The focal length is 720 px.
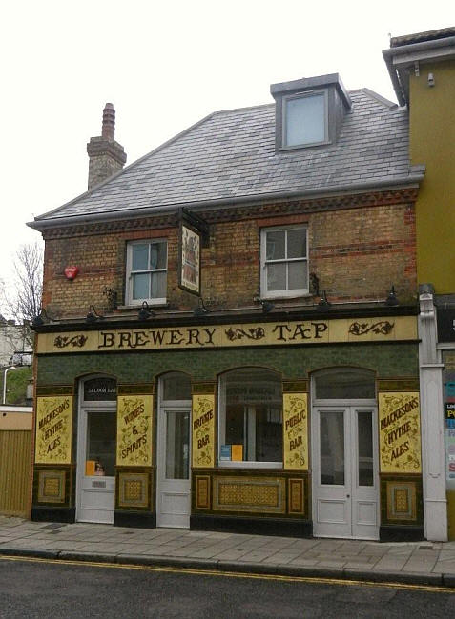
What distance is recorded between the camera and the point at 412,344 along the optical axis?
13.1 meters

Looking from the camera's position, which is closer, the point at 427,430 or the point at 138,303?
the point at 427,430

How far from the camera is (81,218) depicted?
16.0 metres

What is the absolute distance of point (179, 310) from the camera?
49.1 feet

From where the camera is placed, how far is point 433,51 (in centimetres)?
1388

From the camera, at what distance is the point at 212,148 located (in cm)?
1738

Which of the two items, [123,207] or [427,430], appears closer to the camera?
[427,430]

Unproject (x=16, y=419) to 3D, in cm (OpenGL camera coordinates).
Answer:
(-752, -393, -2584)

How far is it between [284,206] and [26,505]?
332 inches

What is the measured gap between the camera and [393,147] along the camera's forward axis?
581 inches

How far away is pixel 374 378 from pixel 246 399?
2.56 meters

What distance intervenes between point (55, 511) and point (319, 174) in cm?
892

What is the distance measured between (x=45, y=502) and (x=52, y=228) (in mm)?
6039

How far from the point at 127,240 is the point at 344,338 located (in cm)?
533

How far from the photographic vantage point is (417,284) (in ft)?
43.5

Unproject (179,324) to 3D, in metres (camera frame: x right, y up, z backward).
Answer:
(-0.97, -0.30, -14.77)

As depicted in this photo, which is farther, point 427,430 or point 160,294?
point 160,294

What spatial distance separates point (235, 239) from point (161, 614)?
827 centimetres

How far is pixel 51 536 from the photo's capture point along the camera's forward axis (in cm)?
1359

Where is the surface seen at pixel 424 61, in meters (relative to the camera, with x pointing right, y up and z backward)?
(3.82, 4.81, -14.03)

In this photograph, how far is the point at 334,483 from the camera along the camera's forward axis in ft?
44.5
